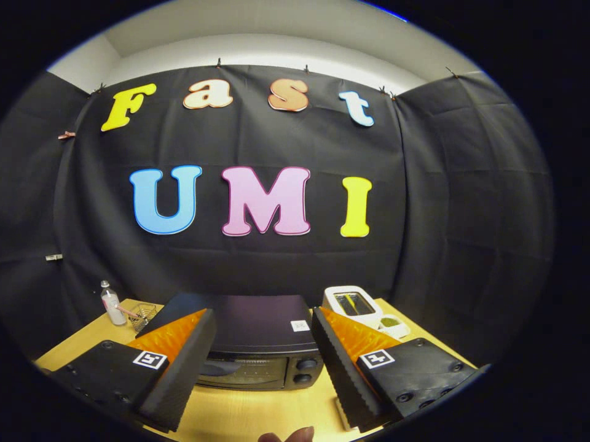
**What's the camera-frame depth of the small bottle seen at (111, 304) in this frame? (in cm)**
I'd say 35.8 centimetres.

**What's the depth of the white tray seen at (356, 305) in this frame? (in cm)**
I'd say 45.6 centimetres.

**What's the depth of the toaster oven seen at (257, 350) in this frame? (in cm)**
I'd say 23.8 centimetres.

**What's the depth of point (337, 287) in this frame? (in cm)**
I'd say 56.3 centimetres.

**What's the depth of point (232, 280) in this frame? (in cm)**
I'd say 74.1 centimetres.

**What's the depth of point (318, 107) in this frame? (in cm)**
I'd say 85.4 centimetres.

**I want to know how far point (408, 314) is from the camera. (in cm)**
Maybe 87.5 centimetres.

